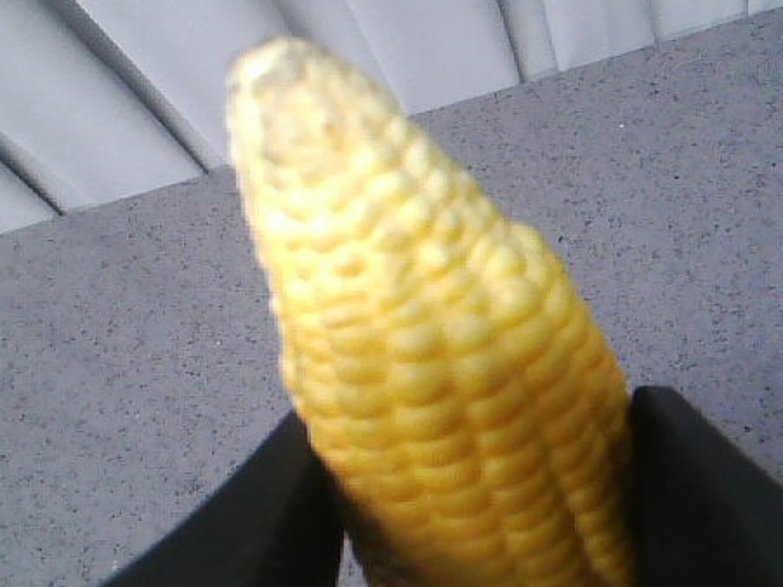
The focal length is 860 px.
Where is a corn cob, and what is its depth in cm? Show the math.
Pixel: (452, 374)
Endpoints: (308, 428), (587, 312)
Span in pixels = √((587 - 308)² + (428 - 312)²) = 302 px
Physical span ≈ 3.6 cm
Depth = focal length × physical span / span in pixels = 860 × 3.6 / 302 = 10.3 cm
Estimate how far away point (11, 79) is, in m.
0.541
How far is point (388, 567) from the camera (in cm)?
8.3
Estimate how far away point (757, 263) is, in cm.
49.0
